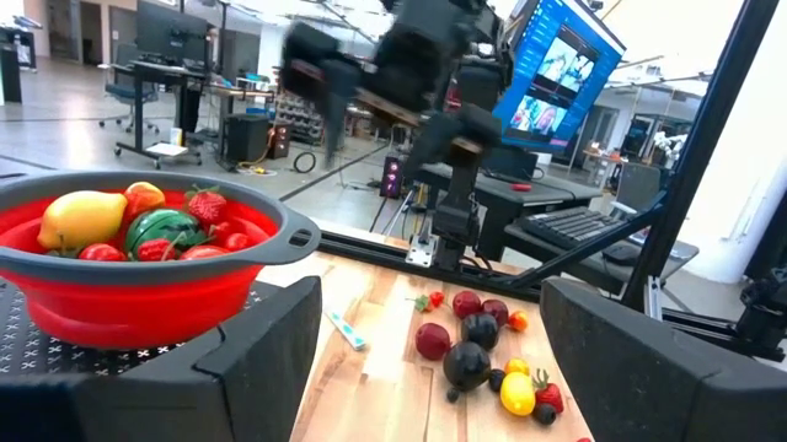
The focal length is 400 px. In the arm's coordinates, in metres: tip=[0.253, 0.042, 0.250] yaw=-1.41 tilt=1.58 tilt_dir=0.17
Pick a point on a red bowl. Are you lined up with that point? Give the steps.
Red bowl: at (102, 305)
Spot straight below the gripper: below the picture
Gap right in the picture ≈ -0.156 m
Gap up in the picture ≈ 0.087 m
Picture right, in the arm's axes = (cos(yaw), sin(yaw)) = (cos(-1.41), sin(-1.41)) = (0.160, -0.987)
Picture up, in the arm's axes = (-sin(yaw), cos(yaw)) = (0.987, 0.160)
Move = gap right · picture right + gap up · picture up = -0.156 · (0.160, -0.987) + 0.087 · (0.987, 0.160) = (0.061, 0.168) m
New position = tip + move = (0.253, 0.042) + (0.061, 0.168) = (0.314, 0.210) m
Length of the move = √(0.061² + 0.168²) = 0.179 m
Lined up (within 0.02 m)? 0.179 ≥ 0.02, so no
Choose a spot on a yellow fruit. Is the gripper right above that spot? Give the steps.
Yellow fruit: at (83, 215)
Spot straight below the gripper: below the picture
Gap right in the picture ≈ -0.227 m
Gap up in the picture ≈ 0.172 m
Picture right, in the arm's axes = (cos(yaw), sin(yaw)) = (cos(-1.41), sin(-1.41)) = (0.160, -0.987)
Picture up, in the arm's axes = (-sin(yaw), cos(yaw)) = (0.987, 0.160)
Move = gap right · picture right + gap up · picture up = -0.227 · (0.160, -0.987) + 0.172 · (0.987, 0.160) = (0.133, 0.252) m
New position = tip + move = (0.253, 0.042) + (0.133, 0.252) = (0.386, 0.294) m
Length of the move = √(0.133² + 0.252²) = 0.285 m
Lined up (within 0.02 m)? 0.285 ≥ 0.02, so no
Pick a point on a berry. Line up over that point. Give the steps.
Berry: at (545, 415)
Spot straight below the gripper: below the picture
Gap right in the picture ≈ 0.215 m
Gap up in the picture ≈ 0.265 m
Picture right, in the arm's axes = (cos(yaw), sin(yaw)) = (cos(-1.41), sin(-1.41)) = (0.160, -0.987)
Picture up, in the arm's axes = (-sin(yaw), cos(yaw)) = (0.987, 0.160)
Move = gap right · picture right + gap up · picture up = 0.215 · (0.160, -0.987) + 0.265 · (0.987, 0.160) = (0.296, -0.170) m
New position = tip + move = (0.253, 0.042) + (0.296, -0.170) = (0.549, -0.128) m
Length of the move = √(0.296² + (-0.170)²) = 0.341 m
Lined up before the move (within 0.02 m)? 0.341 ≥ 0.02, so no
